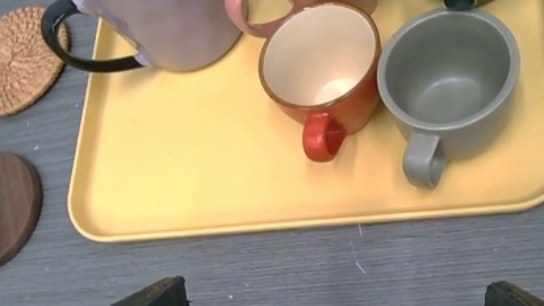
If the grey cup at pixel (448, 71) shifted slightly left in the frame, would the horizontal distance between the grey cup at pixel (448, 71) and the orange cup at pixel (317, 68) shrink?
yes

To pan the camera from the orange cup at pixel (317, 68) toward the grey cup at pixel (448, 71), which way should it not turn, right or left?
left

